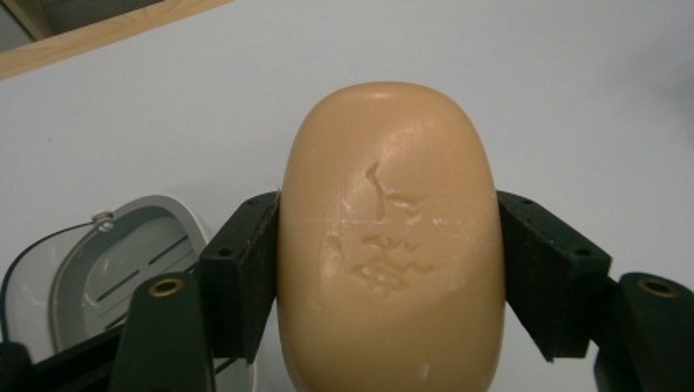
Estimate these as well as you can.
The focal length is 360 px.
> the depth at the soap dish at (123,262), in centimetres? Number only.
18.1
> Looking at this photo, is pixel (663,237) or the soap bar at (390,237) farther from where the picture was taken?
pixel (663,237)
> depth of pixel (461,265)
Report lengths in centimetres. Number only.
7.1
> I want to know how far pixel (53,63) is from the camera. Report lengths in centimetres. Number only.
31.8
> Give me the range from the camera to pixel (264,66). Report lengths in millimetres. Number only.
307
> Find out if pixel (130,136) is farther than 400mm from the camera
No
